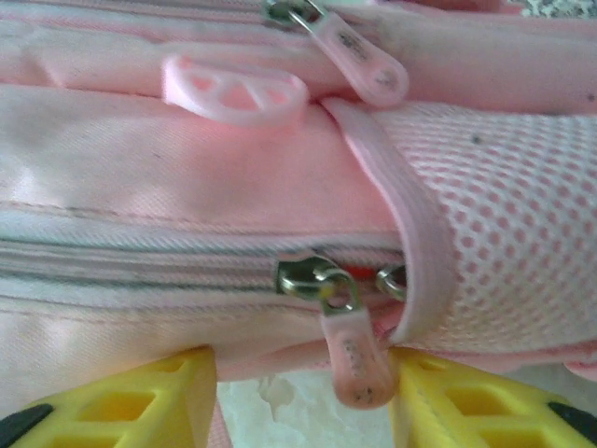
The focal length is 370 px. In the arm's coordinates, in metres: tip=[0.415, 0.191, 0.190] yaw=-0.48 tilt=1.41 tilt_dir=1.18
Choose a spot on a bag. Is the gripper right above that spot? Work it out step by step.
Bag: at (301, 186)
Where the gripper would land: (301, 366)
Gap right in the image ~ 0.020 m
Gap up in the image ~ 0.017 m
Image right, in the arm's axes = (cos(yaw), sin(yaw)) = (cos(-0.48), sin(-0.48)) = (0.887, -0.462)
Image up, in the arm's axes = (-sin(yaw), cos(yaw)) = (0.462, 0.887)
Move = gap right * image right + gap up * image up = 0.020 * (0.887, -0.462) + 0.017 * (0.462, 0.887) = (0.026, 0.006) m
Goal = tip + move = (0.415, 0.191) + (0.026, 0.006) = (0.441, 0.197) m
Distance to move = sqrt(0.026**2 + 0.006**2) = 0.027 m
Lined up (within 0.02 m)? 0.027 >= 0.02, so no
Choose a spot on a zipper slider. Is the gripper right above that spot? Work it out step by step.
Zipper slider: at (305, 275)
Where the gripper would land: (301, 366)
Gap right in the image ~ 0.016 m
Gap up in the image ~ 0.000 m
Image right, in the arm's axes = (cos(yaw), sin(yaw)) = (cos(-0.48), sin(-0.48)) = (0.887, -0.462)
Image up, in the arm's axes = (-sin(yaw), cos(yaw)) = (0.462, 0.887)
Move = gap right * image right + gap up * image up = 0.016 * (0.887, -0.462) + 0.000 * (0.462, 0.887) = (0.014, -0.007) m
Goal = tip + move = (0.415, 0.191) + (0.014, -0.007) = (0.429, 0.184) m
Distance to move = sqrt(0.014**2 + (-0.007)**2) = 0.016 m
Lined up (within 0.02 m)? 0.016 < 0.02, so yes
